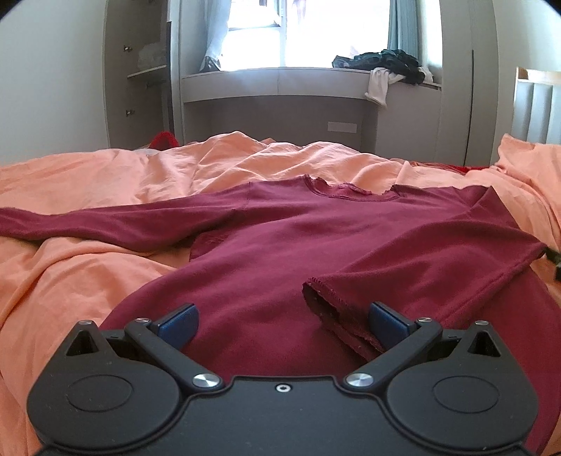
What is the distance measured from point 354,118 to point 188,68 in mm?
1395

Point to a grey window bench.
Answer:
(281, 81)

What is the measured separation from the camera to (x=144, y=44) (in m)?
1.512

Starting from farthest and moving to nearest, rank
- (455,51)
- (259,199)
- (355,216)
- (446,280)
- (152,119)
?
(152,119), (455,51), (259,199), (355,216), (446,280)

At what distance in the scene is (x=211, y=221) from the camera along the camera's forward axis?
323mm

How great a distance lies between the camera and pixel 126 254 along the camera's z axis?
23.6 cm

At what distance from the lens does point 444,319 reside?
0.439 feet

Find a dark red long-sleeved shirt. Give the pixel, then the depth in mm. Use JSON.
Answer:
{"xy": [281, 246], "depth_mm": 262}

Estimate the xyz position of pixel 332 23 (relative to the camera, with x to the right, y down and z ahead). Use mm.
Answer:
(439, -2021, 1783)

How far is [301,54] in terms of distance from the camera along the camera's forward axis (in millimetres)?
1955

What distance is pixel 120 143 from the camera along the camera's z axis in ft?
5.385

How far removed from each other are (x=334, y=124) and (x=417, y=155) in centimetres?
77.8

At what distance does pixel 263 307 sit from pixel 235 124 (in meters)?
2.249

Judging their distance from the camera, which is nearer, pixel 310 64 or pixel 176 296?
pixel 176 296

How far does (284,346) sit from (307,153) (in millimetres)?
533

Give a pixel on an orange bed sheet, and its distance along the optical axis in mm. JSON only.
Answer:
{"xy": [88, 274], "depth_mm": 176}

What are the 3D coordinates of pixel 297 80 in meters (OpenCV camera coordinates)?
(0.078, -1.033, 1.472)

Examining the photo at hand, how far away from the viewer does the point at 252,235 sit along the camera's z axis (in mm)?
289

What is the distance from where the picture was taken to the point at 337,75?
141.9 centimetres

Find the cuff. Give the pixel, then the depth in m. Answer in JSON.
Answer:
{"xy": [326, 305], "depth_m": 0.148}
